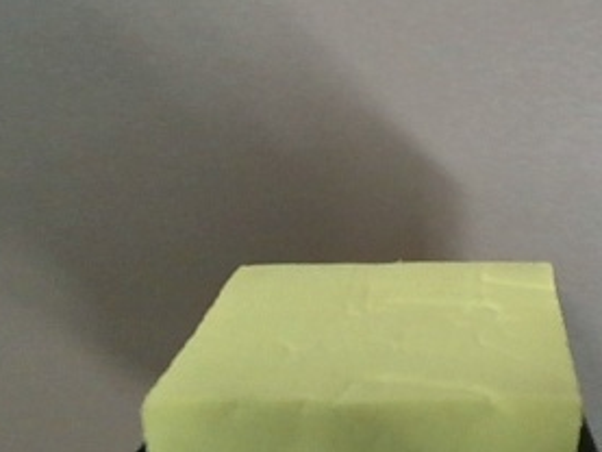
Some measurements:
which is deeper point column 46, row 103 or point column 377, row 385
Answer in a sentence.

Of point column 46, row 103 and point column 377, row 385, the camera is farther from point column 46, row 103.

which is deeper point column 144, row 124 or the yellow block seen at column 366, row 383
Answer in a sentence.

Of point column 144, row 124 and the yellow block seen at column 366, row 383, the camera is farther from point column 144, row 124.

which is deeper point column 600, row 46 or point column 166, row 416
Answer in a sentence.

Of point column 600, row 46 and point column 166, row 416, the camera is farther from point column 600, row 46.

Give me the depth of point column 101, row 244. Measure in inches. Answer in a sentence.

Point column 101, row 244 has a depth from the camera of 8.5 inches.

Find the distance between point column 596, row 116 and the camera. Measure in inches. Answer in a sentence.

The depth at point column 596, row 116 is 7.6 inches.

